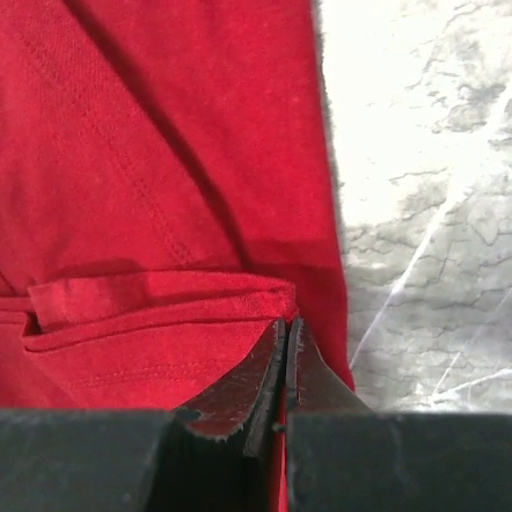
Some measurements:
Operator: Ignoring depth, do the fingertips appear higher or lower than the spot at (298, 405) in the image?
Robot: higher
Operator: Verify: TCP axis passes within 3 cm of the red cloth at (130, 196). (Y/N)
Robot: N
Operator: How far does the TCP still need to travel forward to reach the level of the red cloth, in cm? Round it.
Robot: 6 cm
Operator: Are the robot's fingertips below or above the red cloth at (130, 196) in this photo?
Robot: below
